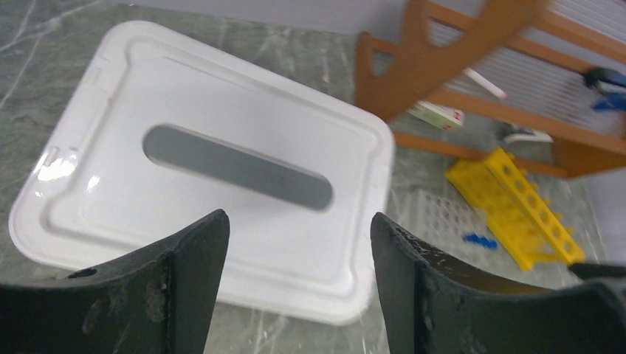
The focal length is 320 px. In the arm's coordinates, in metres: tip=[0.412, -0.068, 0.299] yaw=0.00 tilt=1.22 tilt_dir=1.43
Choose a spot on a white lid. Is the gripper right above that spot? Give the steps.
White lid: at (249, 139)
Spot straight below the gripper: (251, 243)
Gap right in the picture: about -0.009 m
Gap up in the picture: about 0.090 m
Picture right, in the arm's axes = (cos(yaw), sin(yaw)) = (cos(0.00), sin(0.00)) = (1.000, 0.000)
Picture up, in the arm's axes = (-sin(yaw), cos(yaw)) = (0.000, 1.000)
Move = gap right * picture right + gap up * picture up = -0.009 * (1.000, 0.000) + 0.090 * (0.000, 1.000) = (-0.009, 0.090) m
Target = tip + move = (0.412, -0.068) + (-0.009, 0.090) = (0.403, 0.022) m
Length of the move = sqrt((-0.009)^2 + 0.090^2) = 0.090 m
Lined up (within 0.02 m)? 0.090 >= 0.02, so no
